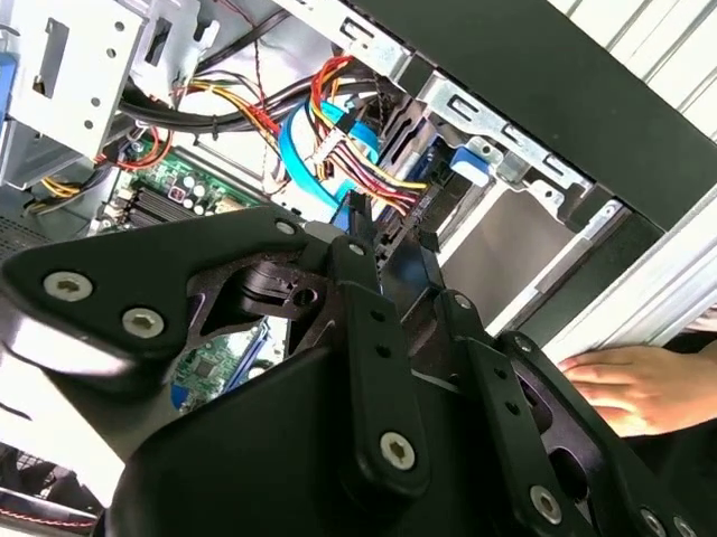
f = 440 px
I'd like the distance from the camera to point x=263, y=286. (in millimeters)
104
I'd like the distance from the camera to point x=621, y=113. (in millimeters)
161
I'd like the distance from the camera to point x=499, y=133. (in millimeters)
169
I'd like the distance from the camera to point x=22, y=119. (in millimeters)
171
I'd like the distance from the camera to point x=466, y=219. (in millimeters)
203
